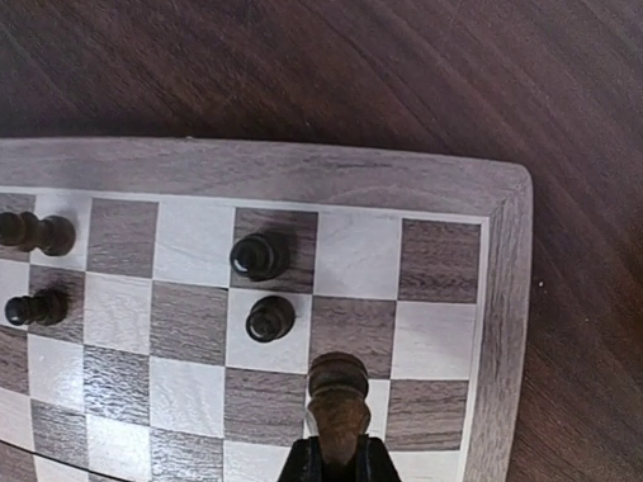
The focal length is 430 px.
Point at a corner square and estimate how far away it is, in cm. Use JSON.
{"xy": [440, 250], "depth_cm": 15.5}
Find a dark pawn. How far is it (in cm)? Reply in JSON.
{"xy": [20, 231], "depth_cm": 12.2}
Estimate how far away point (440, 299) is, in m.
0.154
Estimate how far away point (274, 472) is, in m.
0.148
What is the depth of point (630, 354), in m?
0.177
